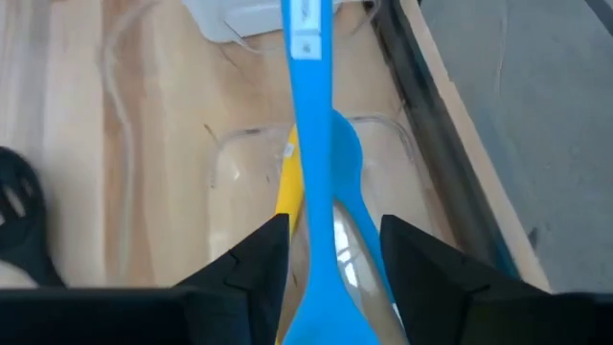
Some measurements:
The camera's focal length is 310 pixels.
> Tool tip moves 3 centimeters along its heading. Still short of the utensil at (24, 253) afterwards?
yes
> Is the utensil at (24, 253) positioned to the left or right of the gripper in this frame?
left
